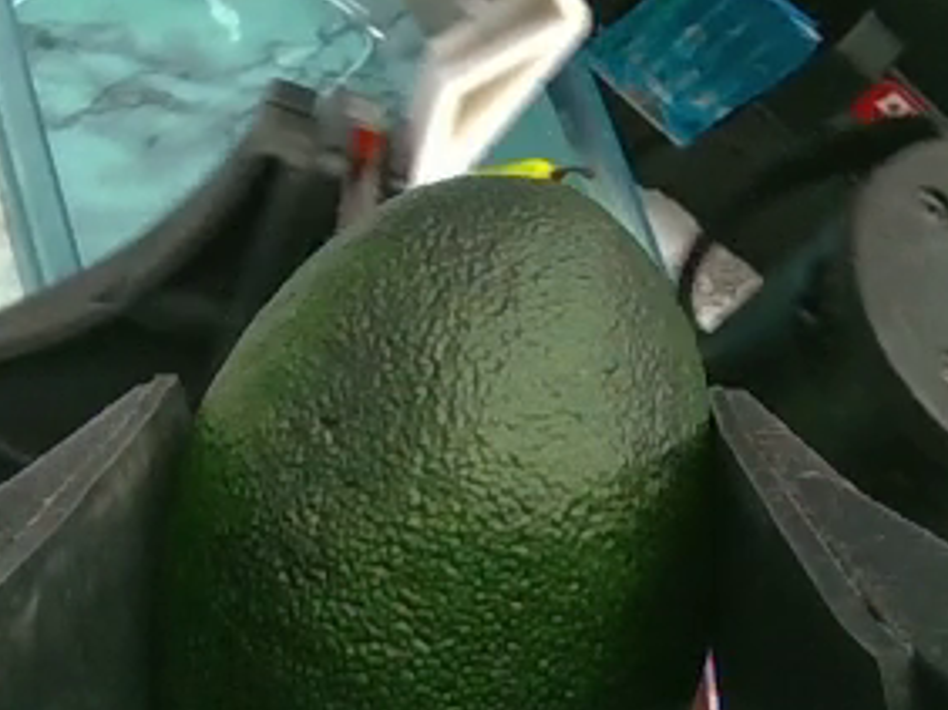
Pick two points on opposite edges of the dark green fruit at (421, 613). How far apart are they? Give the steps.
Real size ~ 5.1 cm
Edges: (163, 603), (703, 626)
Apparent size = sqrt((703 - 163)**2 + (626 - 603)**2) = 540 px
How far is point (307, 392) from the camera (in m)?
0.12
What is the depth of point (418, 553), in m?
0.11
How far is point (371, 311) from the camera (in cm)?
12.4
